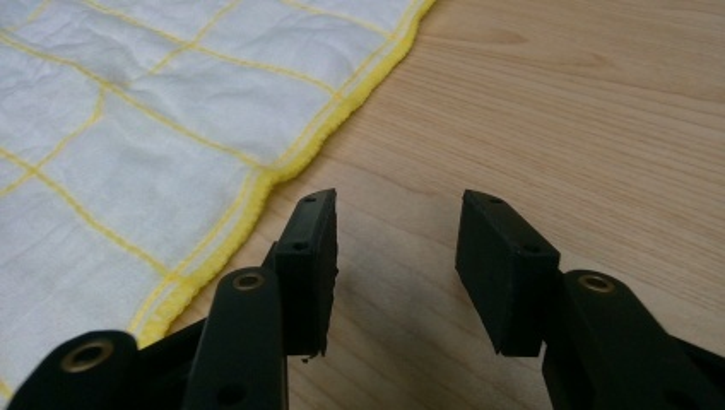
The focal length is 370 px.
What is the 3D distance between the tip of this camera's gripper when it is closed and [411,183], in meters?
0.025

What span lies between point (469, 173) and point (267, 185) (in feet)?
0.234

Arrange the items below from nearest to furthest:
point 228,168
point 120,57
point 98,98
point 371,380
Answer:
1. point 371,380
2. point 228,168
3. point 98,98
4. point 120,57

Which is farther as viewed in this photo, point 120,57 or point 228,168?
point 120,57

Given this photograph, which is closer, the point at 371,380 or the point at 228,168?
the point at 371,380

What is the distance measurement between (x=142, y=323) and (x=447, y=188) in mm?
105

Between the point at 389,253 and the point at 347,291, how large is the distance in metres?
0.018

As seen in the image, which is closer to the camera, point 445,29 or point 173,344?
point 173,344

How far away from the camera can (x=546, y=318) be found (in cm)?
7.0

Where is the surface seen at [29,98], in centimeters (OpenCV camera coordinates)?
(-14.9, -4.8, 16.6)

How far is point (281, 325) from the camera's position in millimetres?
57

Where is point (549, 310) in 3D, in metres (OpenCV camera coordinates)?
(0.035, 0.020, 0.069)

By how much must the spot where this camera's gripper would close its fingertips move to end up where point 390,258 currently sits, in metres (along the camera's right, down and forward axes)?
(0.000, 0.011, 0.005)

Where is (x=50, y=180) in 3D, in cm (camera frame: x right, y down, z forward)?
(-11.9, -0.9, 14.1)

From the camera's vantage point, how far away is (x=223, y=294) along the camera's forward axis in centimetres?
6.4

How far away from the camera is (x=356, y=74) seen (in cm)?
16.0

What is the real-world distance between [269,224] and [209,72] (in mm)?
85

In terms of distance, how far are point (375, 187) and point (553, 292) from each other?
2.90 inches

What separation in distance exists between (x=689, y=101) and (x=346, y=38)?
0.467 ft

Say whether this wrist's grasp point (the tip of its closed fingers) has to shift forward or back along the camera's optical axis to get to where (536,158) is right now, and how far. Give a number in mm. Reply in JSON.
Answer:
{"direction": "forward", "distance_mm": 21}

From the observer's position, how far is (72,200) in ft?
0.444

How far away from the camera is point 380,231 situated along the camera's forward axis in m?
0.123

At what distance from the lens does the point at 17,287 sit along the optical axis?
0.119m

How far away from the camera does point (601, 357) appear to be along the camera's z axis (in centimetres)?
5.1

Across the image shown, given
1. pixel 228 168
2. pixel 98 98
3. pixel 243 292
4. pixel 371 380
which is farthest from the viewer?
pixel 98 98

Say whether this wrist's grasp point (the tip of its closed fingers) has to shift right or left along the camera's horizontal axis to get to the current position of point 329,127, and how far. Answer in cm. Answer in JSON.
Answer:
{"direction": "left", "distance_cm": 2.2}

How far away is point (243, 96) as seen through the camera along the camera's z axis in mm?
154
